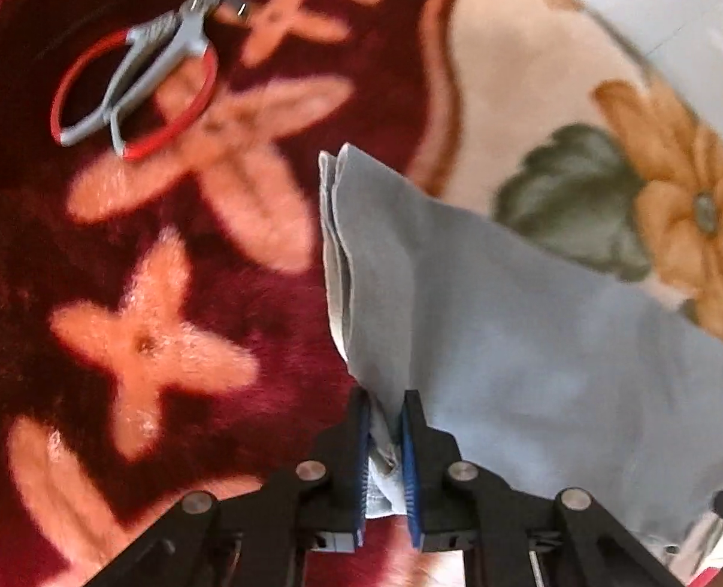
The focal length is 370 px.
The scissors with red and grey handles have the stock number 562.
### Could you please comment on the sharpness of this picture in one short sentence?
The picture is somewhat soft and grainy, though the main objects are still clear.

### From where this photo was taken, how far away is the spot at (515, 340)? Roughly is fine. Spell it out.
eight inches

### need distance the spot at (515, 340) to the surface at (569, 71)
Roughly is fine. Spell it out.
thirteen inches

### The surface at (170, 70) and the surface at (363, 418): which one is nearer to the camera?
the surface at (363, 418)

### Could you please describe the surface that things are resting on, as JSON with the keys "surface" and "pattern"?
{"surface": "soft-looking fabric, like a blanket or rug", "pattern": "floral"}

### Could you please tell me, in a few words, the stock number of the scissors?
Stock number 562

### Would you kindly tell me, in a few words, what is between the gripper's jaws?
A folded grey cloth

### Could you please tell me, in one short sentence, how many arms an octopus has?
An octopus has eight arms.

